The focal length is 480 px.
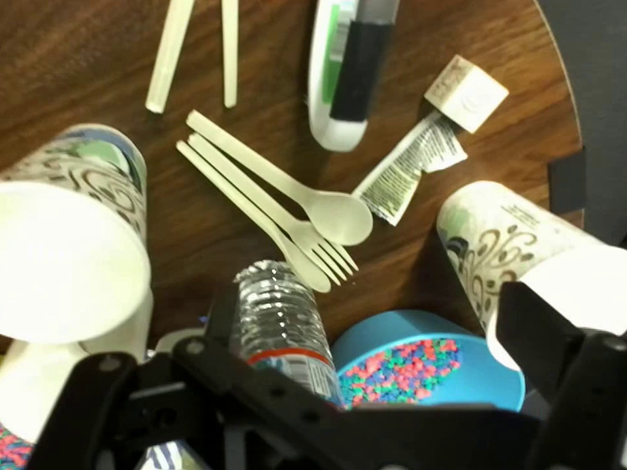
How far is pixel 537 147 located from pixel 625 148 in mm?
979

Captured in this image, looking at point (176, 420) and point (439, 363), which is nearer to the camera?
point (176, 420)

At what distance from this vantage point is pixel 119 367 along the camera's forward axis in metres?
0.103

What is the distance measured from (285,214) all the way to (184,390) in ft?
0.734

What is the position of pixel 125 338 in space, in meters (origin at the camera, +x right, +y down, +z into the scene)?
(-0.117, 0.064, 0.289)

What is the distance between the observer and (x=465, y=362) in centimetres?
40.5

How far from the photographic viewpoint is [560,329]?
131 millimetres

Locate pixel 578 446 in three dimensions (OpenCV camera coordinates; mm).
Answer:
(41, 33, 78)

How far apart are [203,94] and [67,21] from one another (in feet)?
0.262

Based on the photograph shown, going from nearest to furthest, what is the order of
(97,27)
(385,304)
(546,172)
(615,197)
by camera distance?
1. (97,27)
2. (546,172)
3. (385,304)
4. (615,197)

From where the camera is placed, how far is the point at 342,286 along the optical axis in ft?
1.242

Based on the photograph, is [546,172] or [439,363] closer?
[546,172]

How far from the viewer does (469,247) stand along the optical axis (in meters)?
0.308

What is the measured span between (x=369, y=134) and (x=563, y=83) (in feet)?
0.422

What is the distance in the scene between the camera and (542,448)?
7.7 centimetres

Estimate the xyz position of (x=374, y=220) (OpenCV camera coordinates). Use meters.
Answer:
(0.044, -0.011, 0.352)

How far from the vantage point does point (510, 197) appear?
321 millimetres

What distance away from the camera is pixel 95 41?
0.257m

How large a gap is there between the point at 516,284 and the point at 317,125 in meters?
0.151

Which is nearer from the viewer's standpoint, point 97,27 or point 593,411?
point 593,411

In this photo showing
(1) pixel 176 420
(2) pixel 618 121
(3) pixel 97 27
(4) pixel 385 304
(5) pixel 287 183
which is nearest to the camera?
(1) pixel 176 420

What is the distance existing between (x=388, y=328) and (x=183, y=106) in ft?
0.703

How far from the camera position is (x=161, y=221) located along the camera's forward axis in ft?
1.052
